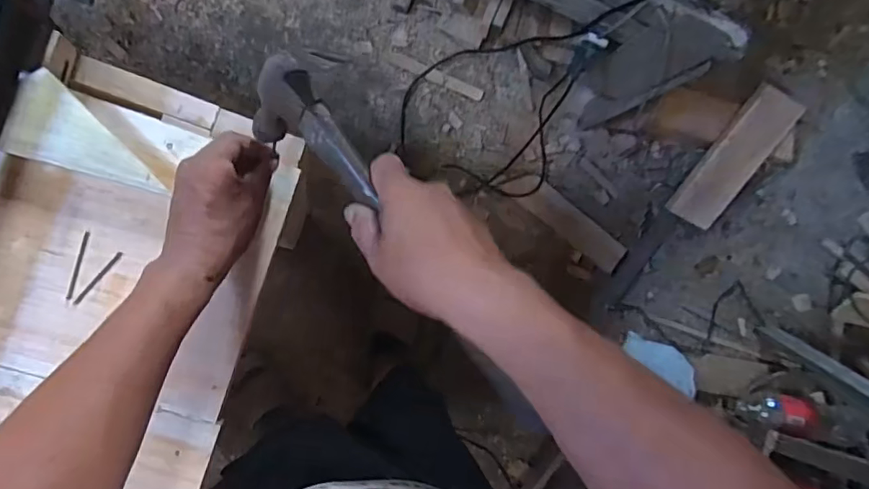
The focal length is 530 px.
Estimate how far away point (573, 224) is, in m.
1.334
